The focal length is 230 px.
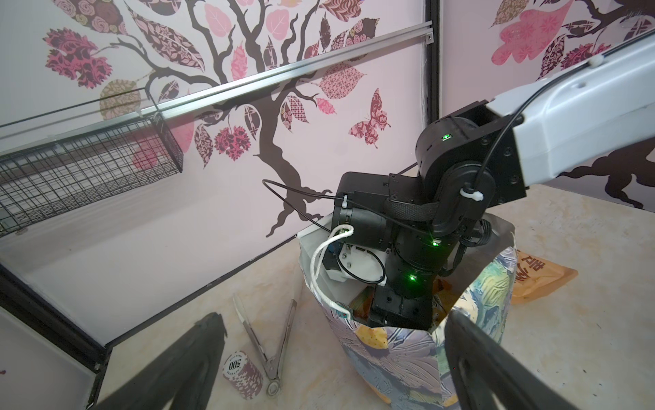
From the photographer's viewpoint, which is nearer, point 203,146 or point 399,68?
point 203,146

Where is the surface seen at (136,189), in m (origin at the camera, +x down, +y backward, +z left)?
(-0.011, -0.509, 0.437)

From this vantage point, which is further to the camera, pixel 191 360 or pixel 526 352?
pixel 526 352

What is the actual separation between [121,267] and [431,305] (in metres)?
0.67

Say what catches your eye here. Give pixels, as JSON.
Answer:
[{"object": "white cord handle", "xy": [315, 263]}]

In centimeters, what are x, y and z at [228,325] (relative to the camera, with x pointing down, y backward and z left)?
(26.9, -50.5, 22.7)

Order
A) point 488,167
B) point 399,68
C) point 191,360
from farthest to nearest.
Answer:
point 399,68 → point 488,167 → point 191,360

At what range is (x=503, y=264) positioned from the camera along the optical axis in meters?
0.20

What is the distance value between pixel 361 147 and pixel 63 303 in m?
0.84

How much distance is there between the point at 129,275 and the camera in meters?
0.55

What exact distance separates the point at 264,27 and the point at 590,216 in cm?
84.5

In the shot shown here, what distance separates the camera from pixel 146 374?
0.203 feet

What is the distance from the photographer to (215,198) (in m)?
0.60

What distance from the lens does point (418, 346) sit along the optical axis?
0.17 m

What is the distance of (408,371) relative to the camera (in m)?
0.20

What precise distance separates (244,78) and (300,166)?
0.27 meters

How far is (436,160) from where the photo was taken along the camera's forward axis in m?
0.18

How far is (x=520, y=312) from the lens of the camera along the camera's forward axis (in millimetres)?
385
